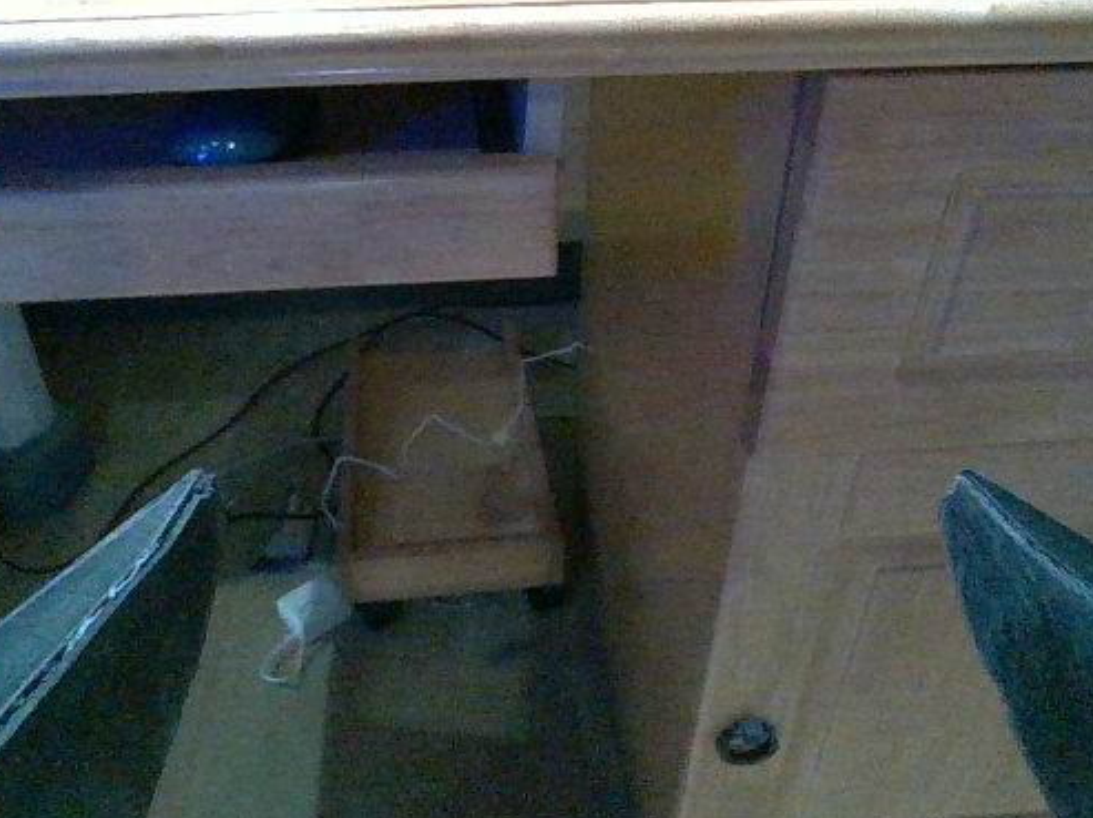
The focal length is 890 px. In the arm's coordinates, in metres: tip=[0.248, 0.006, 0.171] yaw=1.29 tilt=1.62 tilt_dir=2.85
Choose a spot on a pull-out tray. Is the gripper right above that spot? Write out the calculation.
Pull-out tray: at (171, 229)
Spot straight below the gripper: (570, 526)
Offset right in the picture ≈ -0.137 m
Offset up in the picture ≈ 0.238 m
Picture right, in the arm's axes = (cos(yaw), sin(yaw)) = (cos(1.29), sin(1.29)) = (0.277, 0.961)
Picture up, in the arm's axes = (-sin(yaw), cos(yaw)) = (-0.961, 0.277)
Move = offset right · picture right + offset up · picture up = -0.137 · (0.277, 0.961) + 0.238 · (-0.961, 0.277) = (-0.267, -0.066) m
Goal = tip + move = (0.248, 0.006) + (-0.267, -0.066) = (-0.019, -0.060) m
Length of the move = √((-0.267)² + (-0.066)²) = 0.275 m
Lined up (within 0.02 m)? 0.275 ≥ 0.02, so no
